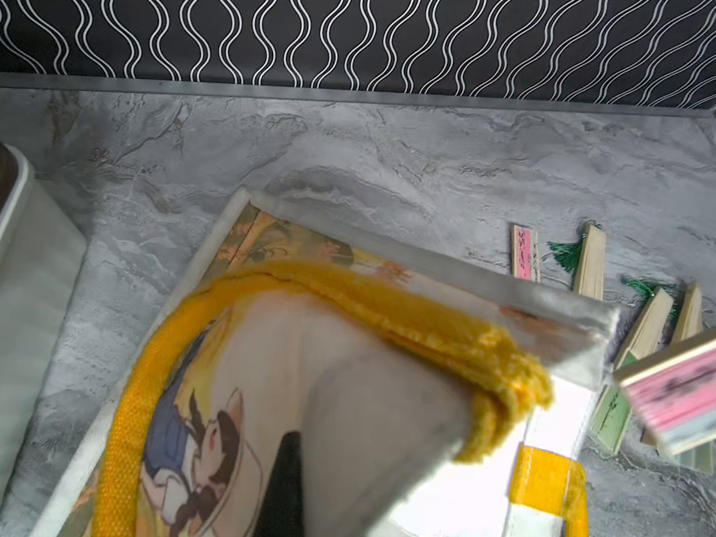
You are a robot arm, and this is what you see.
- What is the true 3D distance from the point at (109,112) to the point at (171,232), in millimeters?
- 166 millimeters
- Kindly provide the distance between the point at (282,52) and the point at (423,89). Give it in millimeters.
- 211 millimeters
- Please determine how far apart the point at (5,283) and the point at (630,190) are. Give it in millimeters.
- 710 millimeters
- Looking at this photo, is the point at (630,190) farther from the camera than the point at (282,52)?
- yes
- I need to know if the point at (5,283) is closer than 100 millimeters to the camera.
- no
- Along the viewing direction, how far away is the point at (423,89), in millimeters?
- 527 millimeters
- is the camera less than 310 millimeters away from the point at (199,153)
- no
